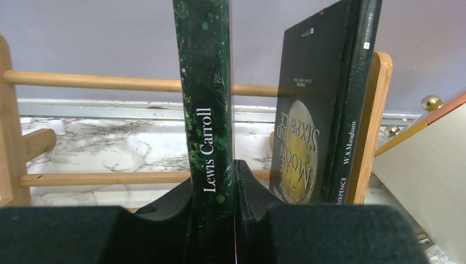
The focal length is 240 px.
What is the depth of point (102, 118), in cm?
38.2
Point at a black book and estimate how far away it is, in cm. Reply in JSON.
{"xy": [321, 40], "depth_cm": 19.3}
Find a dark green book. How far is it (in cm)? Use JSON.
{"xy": [201, 15], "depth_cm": 6.6}
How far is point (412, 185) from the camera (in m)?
0.298
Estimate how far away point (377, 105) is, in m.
0.188
